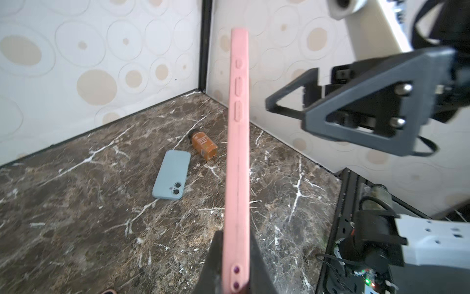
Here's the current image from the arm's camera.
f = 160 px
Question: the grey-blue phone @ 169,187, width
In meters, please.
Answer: The grey-blue phone @ 169,187: about 0.076m.

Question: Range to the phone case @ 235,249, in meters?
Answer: Roughly 0.065m from the viewpoint.

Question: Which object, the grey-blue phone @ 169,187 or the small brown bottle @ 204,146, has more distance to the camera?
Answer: The small brown bottle is the more distant one.

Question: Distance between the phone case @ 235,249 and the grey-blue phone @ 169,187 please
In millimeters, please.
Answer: They're about 399mm apart.

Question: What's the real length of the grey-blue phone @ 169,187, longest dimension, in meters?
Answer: 0.145m, roughly.

